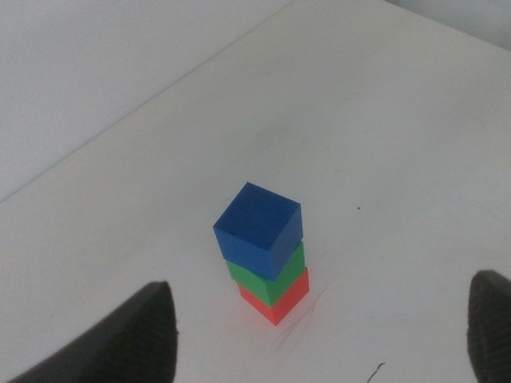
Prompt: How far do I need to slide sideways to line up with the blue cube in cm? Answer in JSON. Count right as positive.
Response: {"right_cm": -4}

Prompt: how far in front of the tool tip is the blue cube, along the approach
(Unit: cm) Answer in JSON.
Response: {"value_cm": 24}

